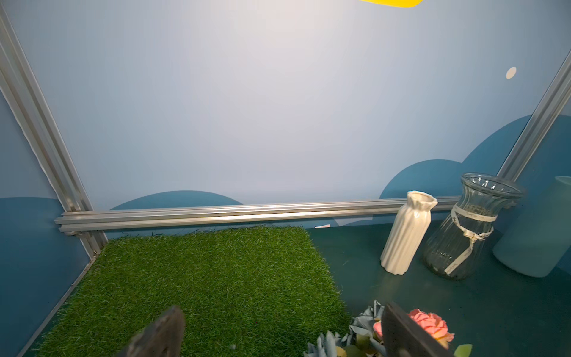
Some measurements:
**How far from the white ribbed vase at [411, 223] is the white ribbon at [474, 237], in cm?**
12.4 cm

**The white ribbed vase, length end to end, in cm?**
17.7 cm

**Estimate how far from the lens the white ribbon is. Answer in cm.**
38.8 cm

